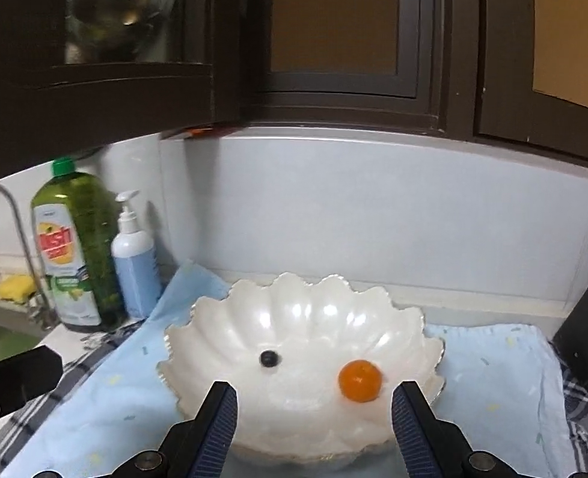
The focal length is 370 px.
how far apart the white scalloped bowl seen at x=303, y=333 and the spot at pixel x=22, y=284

0.555m

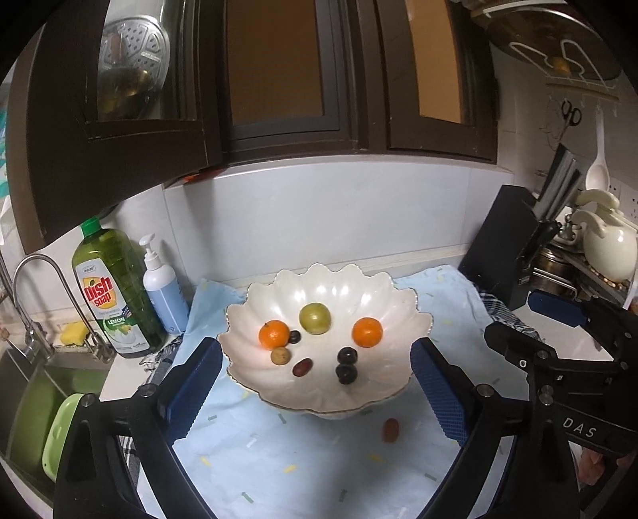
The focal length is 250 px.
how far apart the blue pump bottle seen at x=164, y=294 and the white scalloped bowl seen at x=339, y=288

0.299m

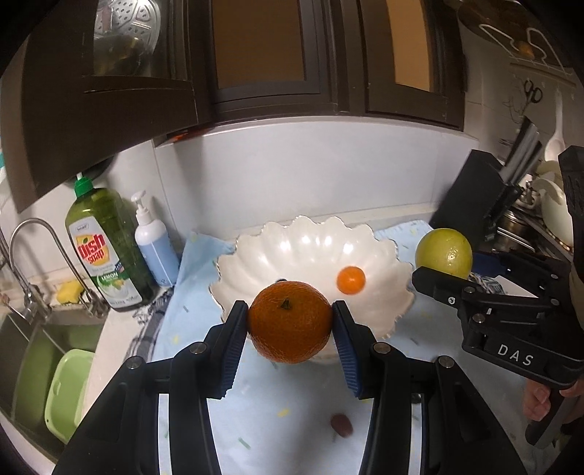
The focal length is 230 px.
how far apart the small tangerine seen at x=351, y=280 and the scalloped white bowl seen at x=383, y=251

0.078m

